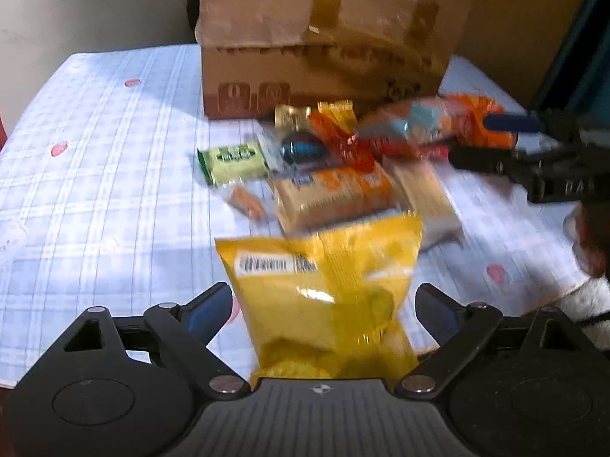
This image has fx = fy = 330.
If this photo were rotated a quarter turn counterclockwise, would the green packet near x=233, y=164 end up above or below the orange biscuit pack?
below
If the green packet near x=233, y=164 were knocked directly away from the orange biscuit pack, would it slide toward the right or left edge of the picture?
left
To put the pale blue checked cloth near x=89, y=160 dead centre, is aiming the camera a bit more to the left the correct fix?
yes
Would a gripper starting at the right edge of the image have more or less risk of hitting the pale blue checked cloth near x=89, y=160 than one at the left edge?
less
